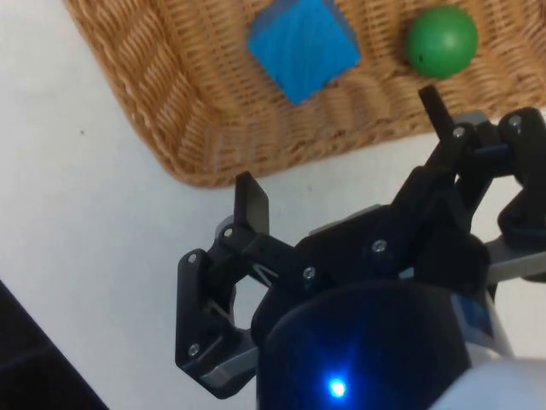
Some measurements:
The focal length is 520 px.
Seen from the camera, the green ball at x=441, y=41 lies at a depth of 0.313 m.
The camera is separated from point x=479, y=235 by 0.447 m.
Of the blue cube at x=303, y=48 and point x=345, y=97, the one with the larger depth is point x=345, y=97.
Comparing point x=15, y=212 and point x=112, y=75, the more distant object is point x=15, y=212.
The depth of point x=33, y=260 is 0.499 m.
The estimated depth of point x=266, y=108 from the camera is 0.382 m.
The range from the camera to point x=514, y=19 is 0.342 m.
